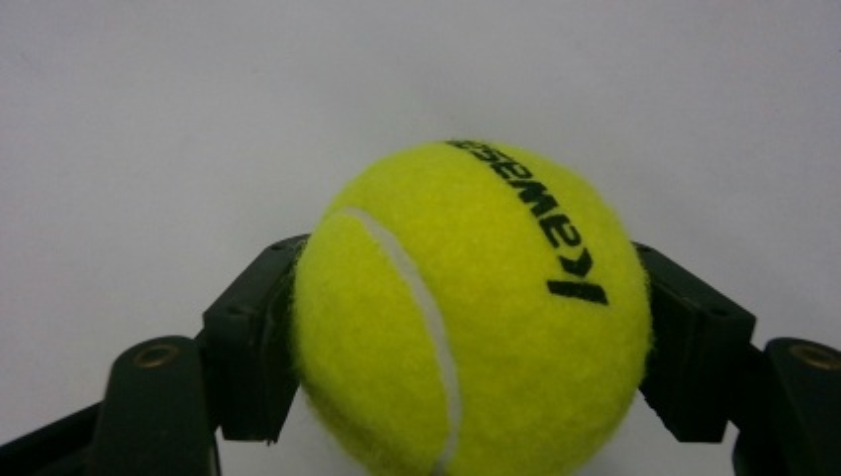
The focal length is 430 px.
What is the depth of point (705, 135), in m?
0.160
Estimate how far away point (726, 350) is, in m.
0.069
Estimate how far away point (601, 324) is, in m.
0.060
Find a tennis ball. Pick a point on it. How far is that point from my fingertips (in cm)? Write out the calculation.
Where the fingertips would meet: at (453, 262), depth ≈ 11.2 cm
Tennis ball: at (471, 328), depth ≈ 5.7 cm
Ahead = object depth - fingertip depth = 5.7 - 11.2 = -5.5 cm
Right of the fingertips ≈ -0.2 cm
Down from the fingertips ≈ 0.5 cm
Straight-line distance = √(ahead² + right² + down²) = √((-5.5)² + (-0.2)² + 0.5²) = 5.5 cm
